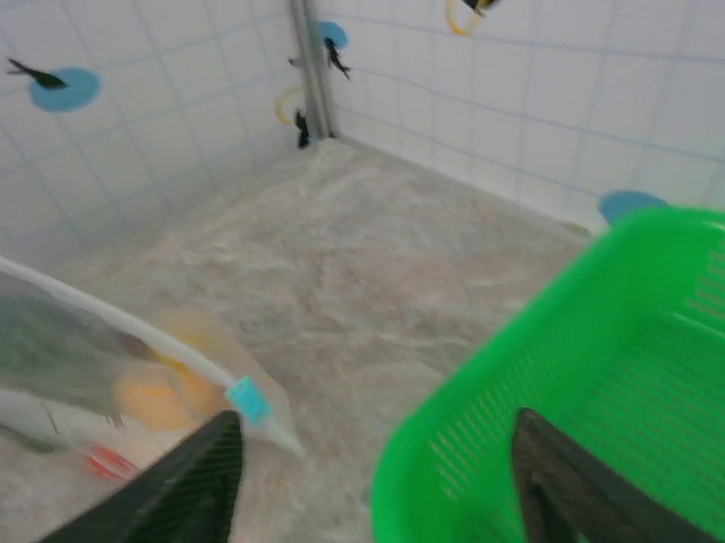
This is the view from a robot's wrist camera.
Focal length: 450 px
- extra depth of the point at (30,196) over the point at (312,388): 202 mm
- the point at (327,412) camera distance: 381 mm
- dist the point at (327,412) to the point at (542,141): 394 mm
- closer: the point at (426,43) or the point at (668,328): the point at (668,328)
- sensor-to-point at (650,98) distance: 413 mm
